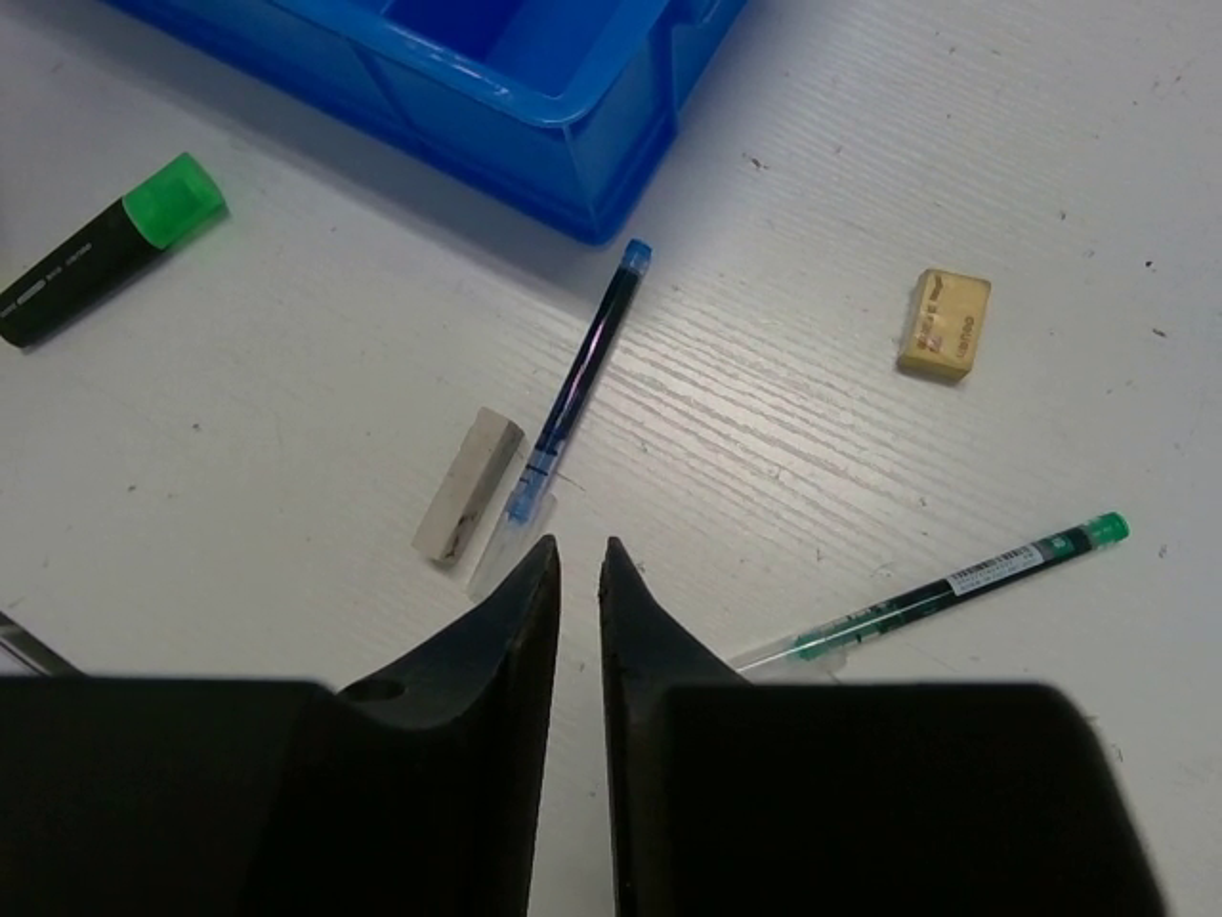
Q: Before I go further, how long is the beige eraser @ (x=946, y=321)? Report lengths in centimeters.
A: Roughly 3.6 cm.
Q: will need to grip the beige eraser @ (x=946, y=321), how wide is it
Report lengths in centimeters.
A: My estimate is 2.3 cm.
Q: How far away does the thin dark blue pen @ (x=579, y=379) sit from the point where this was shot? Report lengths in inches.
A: 10.6 in from the camera.
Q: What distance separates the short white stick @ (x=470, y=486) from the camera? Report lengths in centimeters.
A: It's 25.4 cm away.
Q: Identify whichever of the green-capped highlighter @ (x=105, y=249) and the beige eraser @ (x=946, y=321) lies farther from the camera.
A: The green-capped highlighter.
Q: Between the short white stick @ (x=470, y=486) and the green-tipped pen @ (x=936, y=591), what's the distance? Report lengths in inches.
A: Estimated: 6.2 in.
